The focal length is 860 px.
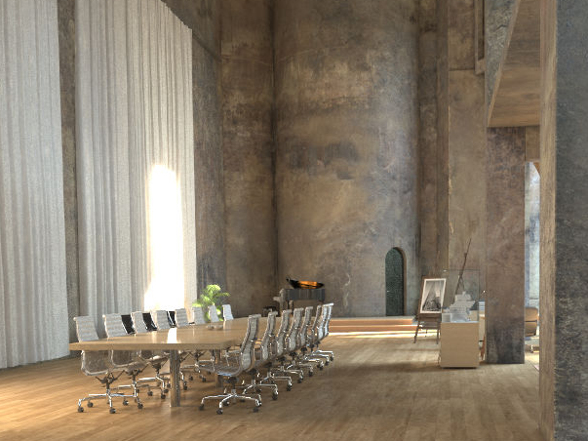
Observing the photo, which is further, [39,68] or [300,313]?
[39,68]

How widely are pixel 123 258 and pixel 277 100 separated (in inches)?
483

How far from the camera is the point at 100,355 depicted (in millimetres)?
9479

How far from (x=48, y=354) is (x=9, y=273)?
6.40ft

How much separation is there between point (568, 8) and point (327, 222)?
21.7m

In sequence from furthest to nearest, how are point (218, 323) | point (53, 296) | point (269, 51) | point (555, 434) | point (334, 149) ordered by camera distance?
1. point (269, 51)
2. point (334, 149)
3. point (53, 296)
4. point (218, 323)
5. point (555, 434)

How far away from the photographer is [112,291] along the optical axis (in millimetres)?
18652

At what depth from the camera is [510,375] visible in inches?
477

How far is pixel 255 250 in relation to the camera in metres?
29.5

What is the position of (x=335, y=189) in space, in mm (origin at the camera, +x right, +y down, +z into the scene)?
(1363, -963, 28232)

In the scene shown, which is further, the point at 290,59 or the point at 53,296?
the point at 290,59

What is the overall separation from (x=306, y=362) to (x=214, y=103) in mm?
15172

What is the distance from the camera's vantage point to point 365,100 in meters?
28.4

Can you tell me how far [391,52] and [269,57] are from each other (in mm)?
4390

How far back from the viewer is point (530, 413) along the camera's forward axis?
8.41m

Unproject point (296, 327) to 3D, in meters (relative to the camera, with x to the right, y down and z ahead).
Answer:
(0.04, 1.49, 11.90)

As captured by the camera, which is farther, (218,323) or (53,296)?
(53,296)

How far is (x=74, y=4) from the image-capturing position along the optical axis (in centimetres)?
1806

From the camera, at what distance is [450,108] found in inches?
840

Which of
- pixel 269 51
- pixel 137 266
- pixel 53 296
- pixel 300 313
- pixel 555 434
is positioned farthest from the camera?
pixel 269 51

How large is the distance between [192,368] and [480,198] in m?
10.7

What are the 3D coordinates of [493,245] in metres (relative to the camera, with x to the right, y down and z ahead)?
(3.28, 0.41, 14.11)

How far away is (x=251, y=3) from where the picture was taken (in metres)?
30.1
